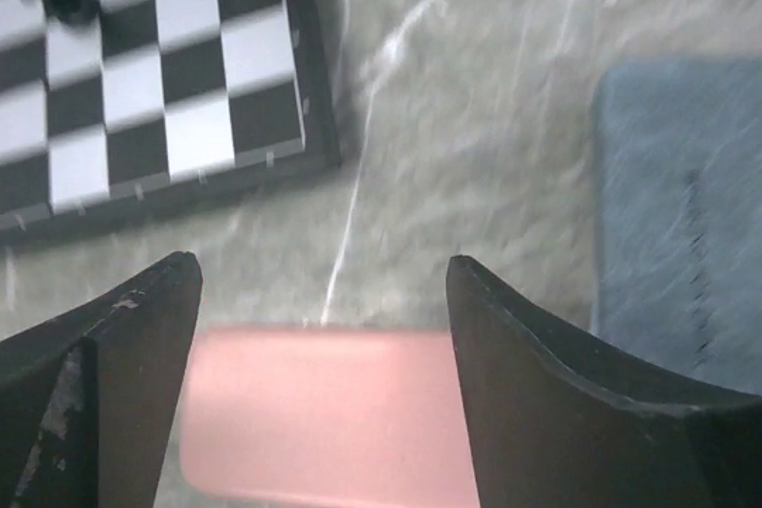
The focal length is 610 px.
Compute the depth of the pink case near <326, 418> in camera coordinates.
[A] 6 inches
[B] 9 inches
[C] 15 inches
B
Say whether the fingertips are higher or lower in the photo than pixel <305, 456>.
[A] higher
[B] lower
A
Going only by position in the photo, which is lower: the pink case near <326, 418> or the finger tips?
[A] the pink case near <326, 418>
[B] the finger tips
A
